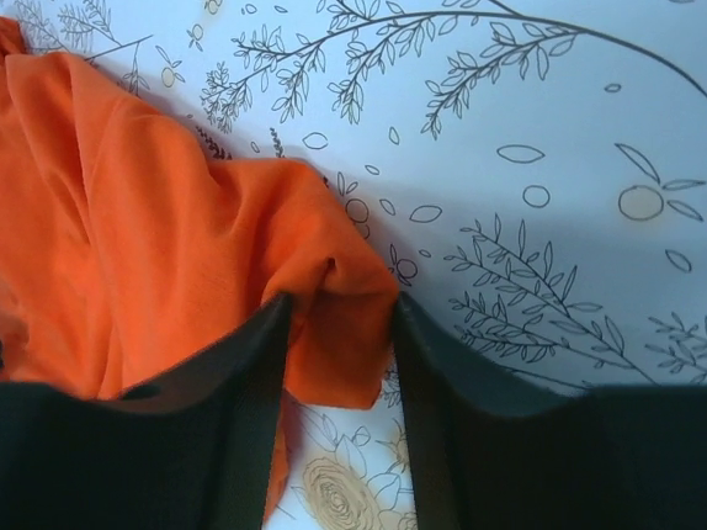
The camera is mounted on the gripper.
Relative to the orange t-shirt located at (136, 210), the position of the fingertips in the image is lower.
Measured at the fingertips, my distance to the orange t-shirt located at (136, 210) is 8.3 centimeters.
